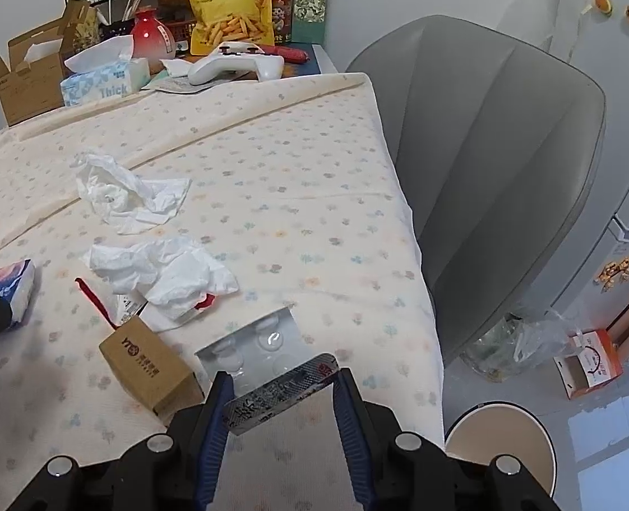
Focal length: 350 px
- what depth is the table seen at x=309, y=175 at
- 12.0 inches
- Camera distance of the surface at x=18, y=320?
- 6.4 inches
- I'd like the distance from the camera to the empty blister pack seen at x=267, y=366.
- 5.2 inches
